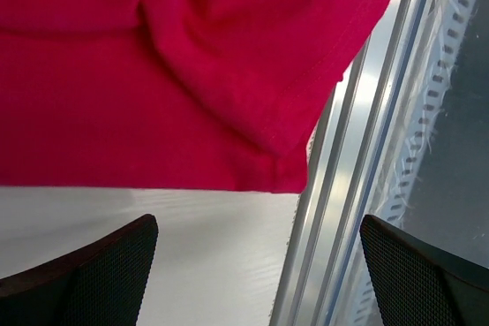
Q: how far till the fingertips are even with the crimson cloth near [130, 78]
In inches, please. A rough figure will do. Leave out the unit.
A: 1
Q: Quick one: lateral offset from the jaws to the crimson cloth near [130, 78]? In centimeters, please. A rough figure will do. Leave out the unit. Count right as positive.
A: -4
